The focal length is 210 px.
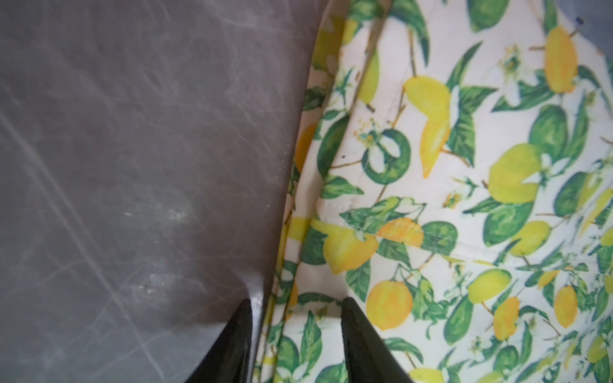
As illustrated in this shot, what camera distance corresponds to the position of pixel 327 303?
0.093 meters

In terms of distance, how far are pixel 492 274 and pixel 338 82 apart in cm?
11.4

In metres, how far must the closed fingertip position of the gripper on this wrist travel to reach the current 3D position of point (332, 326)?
0.017

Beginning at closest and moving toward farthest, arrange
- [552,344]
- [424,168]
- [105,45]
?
[105,45]
[424,168]
[552,344]

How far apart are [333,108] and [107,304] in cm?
11.0

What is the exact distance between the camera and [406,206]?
89 mm

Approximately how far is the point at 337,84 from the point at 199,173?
0.197 feet

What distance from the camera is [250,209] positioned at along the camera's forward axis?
0.089 metres

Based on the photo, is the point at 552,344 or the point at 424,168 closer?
the point at 424,168

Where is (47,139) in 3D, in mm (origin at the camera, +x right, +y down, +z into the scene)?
(-79, -14, 67)

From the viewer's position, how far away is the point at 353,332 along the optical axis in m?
0.078

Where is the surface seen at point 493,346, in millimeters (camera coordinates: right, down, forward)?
(109, 83, 120)

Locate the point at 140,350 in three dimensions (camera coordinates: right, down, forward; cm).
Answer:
(-6.5, 6.3, 8.8)

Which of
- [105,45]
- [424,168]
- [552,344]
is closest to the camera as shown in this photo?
[105,45]

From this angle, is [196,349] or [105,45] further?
[196,349]

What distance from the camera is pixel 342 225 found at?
0.087 meters

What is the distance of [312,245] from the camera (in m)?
0.087

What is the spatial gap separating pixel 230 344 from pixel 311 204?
5.1cm

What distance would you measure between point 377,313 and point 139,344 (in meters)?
0.101

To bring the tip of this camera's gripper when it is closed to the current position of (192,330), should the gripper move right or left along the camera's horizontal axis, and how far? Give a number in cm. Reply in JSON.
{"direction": "left", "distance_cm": 4.5}

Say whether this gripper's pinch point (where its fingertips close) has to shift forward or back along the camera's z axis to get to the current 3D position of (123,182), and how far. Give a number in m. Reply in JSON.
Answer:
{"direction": "back", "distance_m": 0.019}

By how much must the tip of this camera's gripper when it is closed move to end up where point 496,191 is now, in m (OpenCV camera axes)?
(0.089, -0.049, 0.001)

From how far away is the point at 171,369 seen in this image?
9.3cm

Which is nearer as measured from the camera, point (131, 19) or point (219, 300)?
point (131, 19)

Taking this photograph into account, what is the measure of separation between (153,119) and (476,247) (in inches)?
5.63

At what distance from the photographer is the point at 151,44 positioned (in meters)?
0.070

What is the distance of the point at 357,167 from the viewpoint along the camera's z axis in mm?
83
